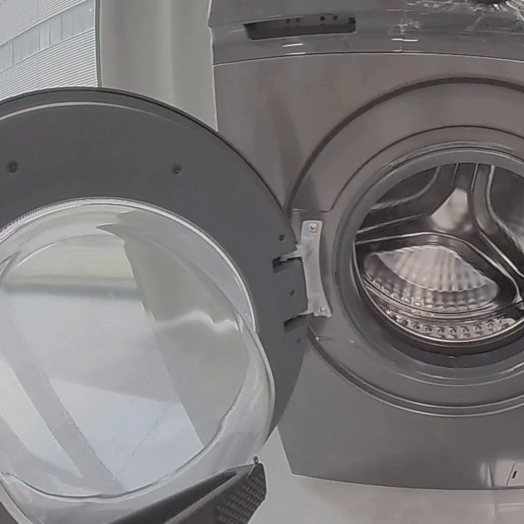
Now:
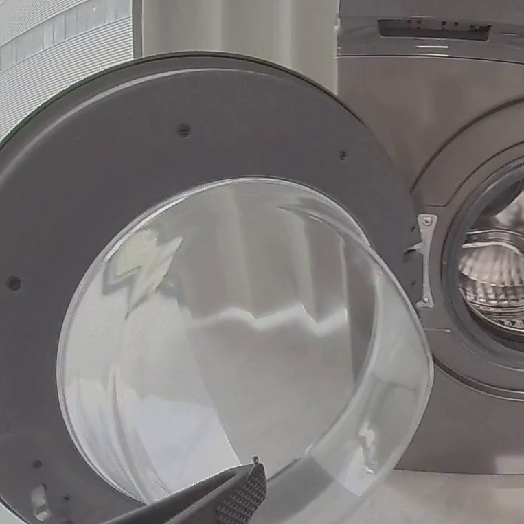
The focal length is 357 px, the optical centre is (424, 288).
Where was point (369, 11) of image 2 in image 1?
[237, 16]
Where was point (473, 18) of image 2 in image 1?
[337, 9]
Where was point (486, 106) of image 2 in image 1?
[360, 102]
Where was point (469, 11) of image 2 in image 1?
[335, 2]
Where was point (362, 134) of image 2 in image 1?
[202, 145]
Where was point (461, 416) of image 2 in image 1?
[379, 428]
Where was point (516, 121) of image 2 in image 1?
[396, 115]
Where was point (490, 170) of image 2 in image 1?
[372, 171]
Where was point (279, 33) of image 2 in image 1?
hidden
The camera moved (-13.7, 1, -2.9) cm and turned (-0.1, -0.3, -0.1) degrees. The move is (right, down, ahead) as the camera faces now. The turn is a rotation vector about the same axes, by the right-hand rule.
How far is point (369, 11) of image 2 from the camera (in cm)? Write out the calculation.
Same point in image 1: (237, 16)
Lens distortion: too large to triangulate
Depth by eye: about 32.2 cm
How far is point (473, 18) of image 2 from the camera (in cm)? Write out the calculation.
Same point in image 1: (337, 9)
Lens distortion: too large to triangulate
Depth by eye: about 32.4 cm
